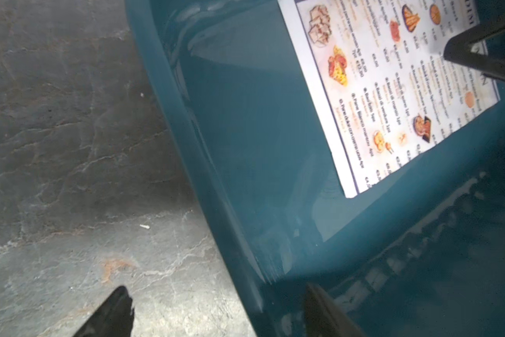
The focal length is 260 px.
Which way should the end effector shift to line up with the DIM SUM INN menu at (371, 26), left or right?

Right

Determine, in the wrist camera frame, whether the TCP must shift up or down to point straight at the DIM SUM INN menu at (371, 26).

Up

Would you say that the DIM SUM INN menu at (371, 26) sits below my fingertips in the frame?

No

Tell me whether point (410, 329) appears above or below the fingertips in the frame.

Below

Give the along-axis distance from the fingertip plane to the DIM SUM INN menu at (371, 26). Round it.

15 cm

